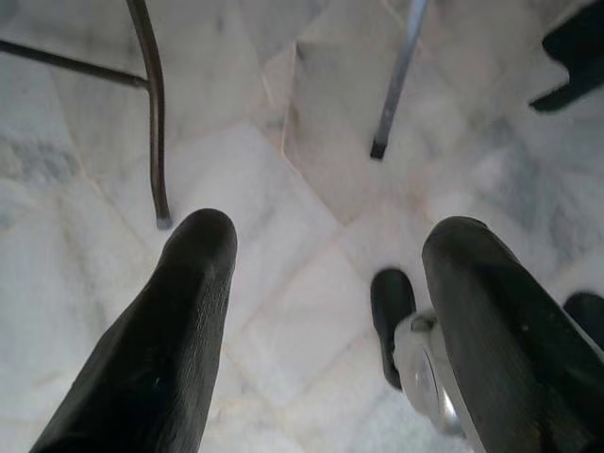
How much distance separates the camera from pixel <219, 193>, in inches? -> Depth: 24.4 in.
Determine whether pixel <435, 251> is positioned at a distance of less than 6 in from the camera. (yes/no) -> yes
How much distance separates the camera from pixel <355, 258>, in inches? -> Roughly 23.9 in from the viewpoint.
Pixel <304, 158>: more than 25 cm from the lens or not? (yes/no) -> yes
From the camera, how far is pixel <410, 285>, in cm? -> Estimated at 59.1 cm.
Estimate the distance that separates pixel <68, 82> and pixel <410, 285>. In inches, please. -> roughly 25.9 in
